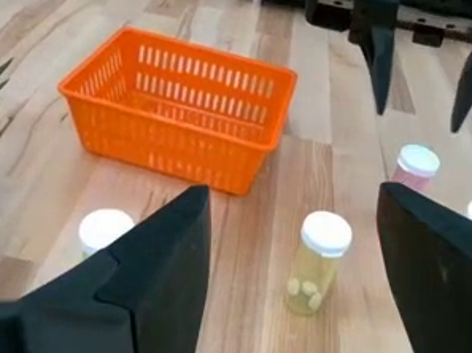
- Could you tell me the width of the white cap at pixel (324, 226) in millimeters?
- The width of the white cap at pixel (324, 226) is 27 mm.
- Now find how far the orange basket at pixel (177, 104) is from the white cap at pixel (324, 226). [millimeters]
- The 3D distance between the white cap at pixel (324, 226) and the orange basket at pixel (177, 104) comes to 212 mm.
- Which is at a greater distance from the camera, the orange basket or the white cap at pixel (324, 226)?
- Looking at the orange basket and the white cap at pixel (324, 226), the one further back is the orange basket.
